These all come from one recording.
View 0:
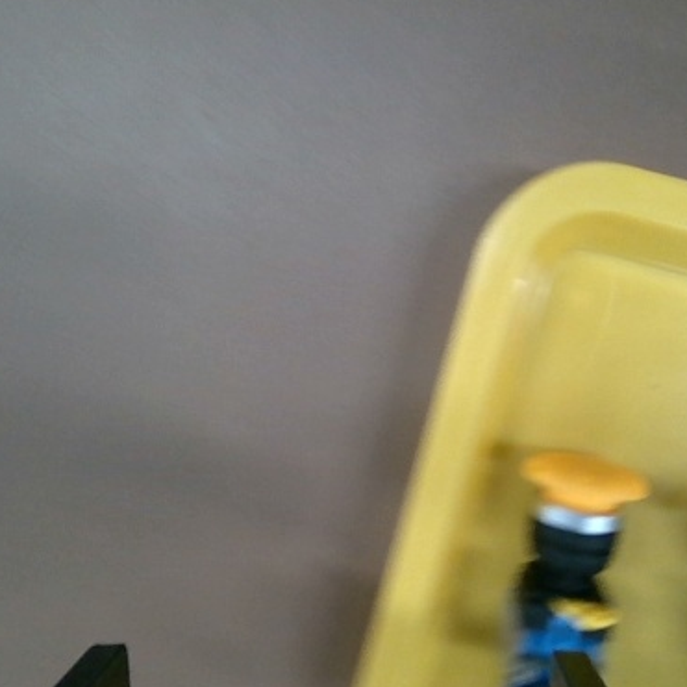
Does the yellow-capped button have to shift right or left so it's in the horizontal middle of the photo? left
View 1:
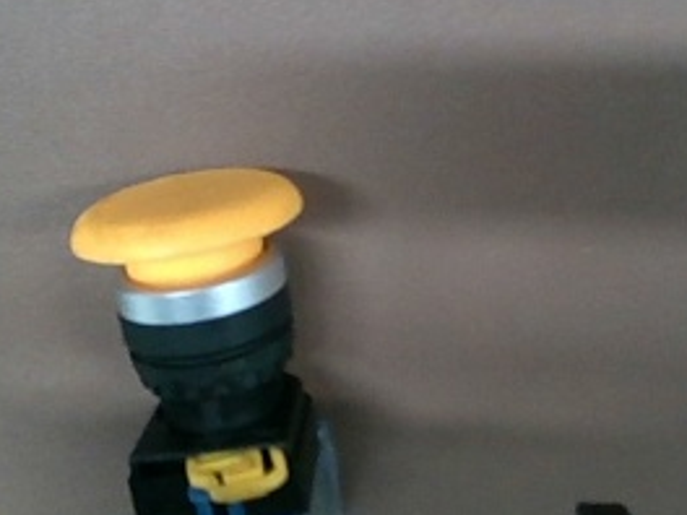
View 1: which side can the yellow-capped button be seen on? left
